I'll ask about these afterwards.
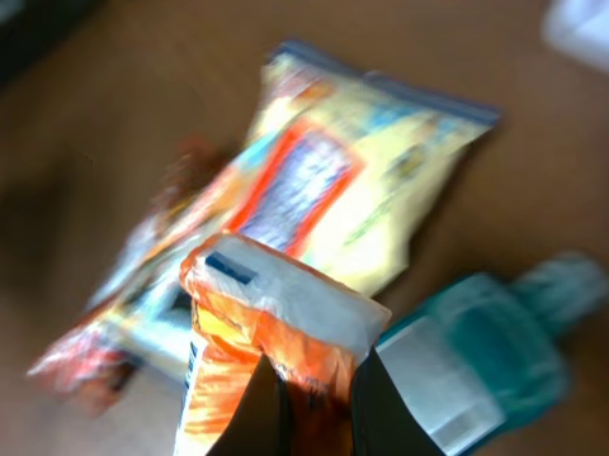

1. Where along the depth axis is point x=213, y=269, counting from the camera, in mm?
Depth: 92 mm.
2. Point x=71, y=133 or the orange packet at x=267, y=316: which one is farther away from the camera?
Point x=71, y=133 is farther.
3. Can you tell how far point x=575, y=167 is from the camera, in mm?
The camera is 247 mm from point x=575, y=167.
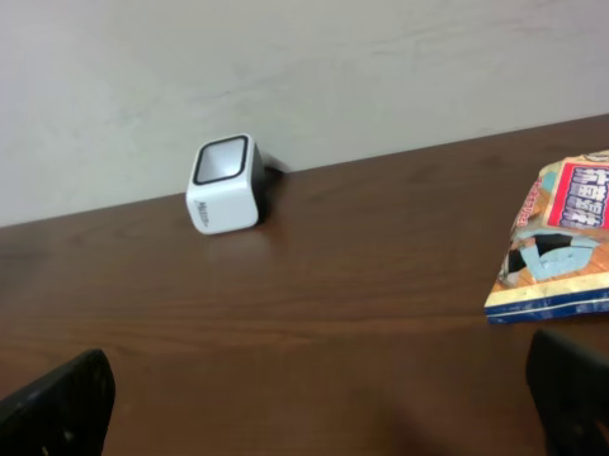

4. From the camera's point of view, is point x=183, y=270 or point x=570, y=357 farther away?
Point x=183, y=270, by depth.
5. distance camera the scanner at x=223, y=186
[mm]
It's about 491 mm away.
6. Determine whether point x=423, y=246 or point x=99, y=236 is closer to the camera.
Closer: point x=423, y=246
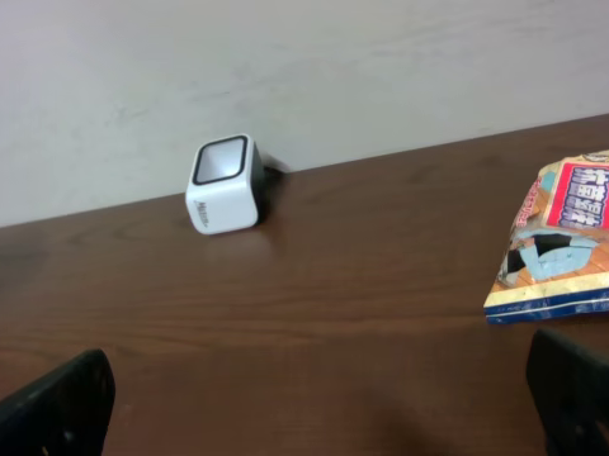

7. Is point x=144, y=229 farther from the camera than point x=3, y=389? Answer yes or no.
Yes
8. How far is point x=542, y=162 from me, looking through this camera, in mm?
It's about 470 mm away.
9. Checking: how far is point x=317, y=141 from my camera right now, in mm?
Roughly 593 mm.
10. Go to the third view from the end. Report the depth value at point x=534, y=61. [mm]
Somewhere near 275 mm.
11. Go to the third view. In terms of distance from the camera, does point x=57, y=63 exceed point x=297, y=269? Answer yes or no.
Yes
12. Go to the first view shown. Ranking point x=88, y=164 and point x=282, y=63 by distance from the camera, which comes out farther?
Point x=88, y=164, I'd say.
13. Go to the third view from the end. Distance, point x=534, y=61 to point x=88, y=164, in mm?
333 mm
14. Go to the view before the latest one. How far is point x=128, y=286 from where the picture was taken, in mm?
481 mm from the camera.
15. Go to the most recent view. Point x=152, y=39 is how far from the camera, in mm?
It's about 555 mm away.
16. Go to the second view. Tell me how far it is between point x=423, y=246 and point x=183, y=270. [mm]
About 270 mm apart.
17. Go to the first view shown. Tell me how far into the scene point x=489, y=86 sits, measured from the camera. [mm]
It's about 276 mm away.
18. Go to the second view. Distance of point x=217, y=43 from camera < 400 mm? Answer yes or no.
No
